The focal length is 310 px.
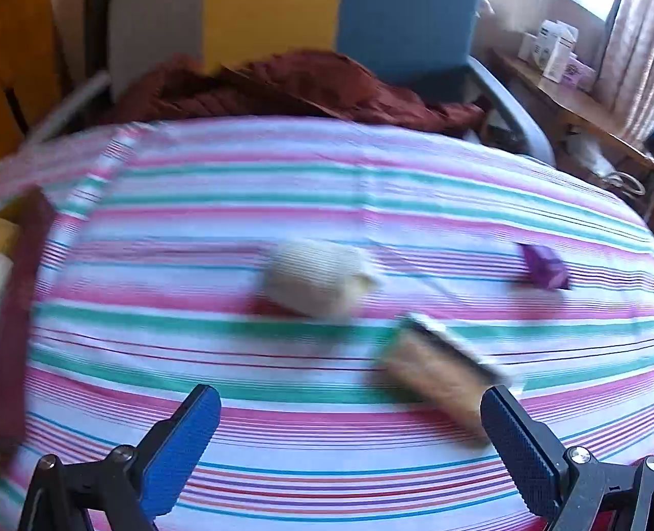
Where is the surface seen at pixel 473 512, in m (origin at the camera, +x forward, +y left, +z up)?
(0.140, -0.094, -0.160)

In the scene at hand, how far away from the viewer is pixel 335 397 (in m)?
0.191

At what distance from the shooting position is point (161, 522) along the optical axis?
0.127m

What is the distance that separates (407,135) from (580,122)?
0.610 m

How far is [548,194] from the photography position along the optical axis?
1.121 ft

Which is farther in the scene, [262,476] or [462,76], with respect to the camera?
[462,76]

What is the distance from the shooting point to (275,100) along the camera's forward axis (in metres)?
0.428

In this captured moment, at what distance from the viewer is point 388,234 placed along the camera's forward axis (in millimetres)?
276

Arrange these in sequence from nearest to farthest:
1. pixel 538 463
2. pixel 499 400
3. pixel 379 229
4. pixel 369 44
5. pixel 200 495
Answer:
pixel 538 463 < pixel 499 400 < pixel 200 495 < pixel 379 229 < pixel 369 44

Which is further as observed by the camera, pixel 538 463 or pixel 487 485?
pixel 487 485

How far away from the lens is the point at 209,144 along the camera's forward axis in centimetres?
34.7

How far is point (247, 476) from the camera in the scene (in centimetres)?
15.6

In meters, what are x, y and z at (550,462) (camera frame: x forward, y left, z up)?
(0.052, -0.057, -0.049)

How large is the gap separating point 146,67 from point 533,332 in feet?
3.713

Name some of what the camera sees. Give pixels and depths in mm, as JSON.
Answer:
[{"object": "striped tablecloth", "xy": [330, 478], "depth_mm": 158}]

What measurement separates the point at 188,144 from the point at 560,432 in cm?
49.1

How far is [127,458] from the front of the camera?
0.194 feet

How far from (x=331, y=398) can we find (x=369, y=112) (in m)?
0.395
